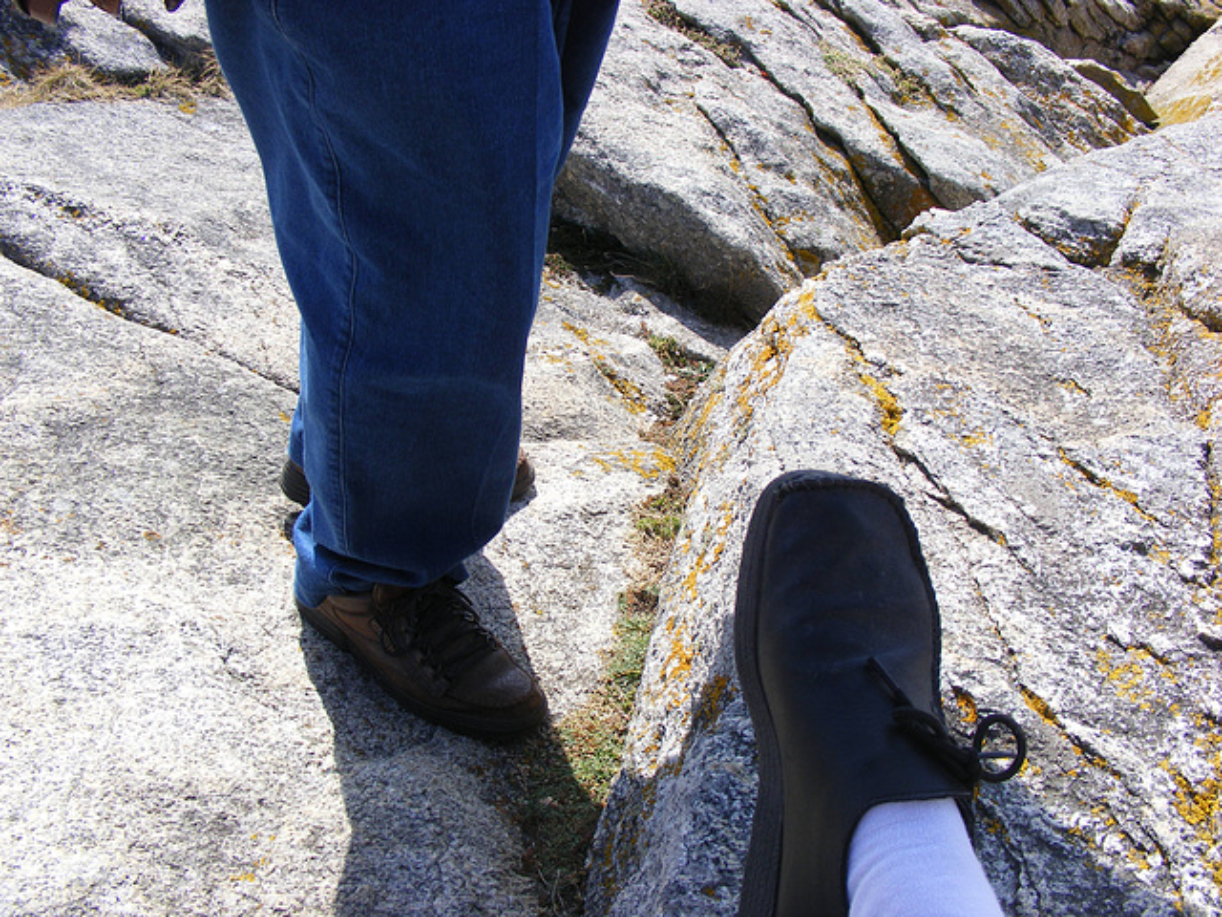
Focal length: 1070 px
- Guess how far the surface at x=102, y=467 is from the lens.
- Somewhere near 124.0 cm.
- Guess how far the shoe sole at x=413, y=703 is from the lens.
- Somewhere near 111.3 cm.
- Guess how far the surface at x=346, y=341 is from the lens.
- Somewhere near 91.3 cm.
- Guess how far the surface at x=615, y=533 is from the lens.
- Somewhere near 137.3 cm.
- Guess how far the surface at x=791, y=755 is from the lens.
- Somewhere near 92.3 cm.
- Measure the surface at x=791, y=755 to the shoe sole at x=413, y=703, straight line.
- The distance is about 41.0 cm.
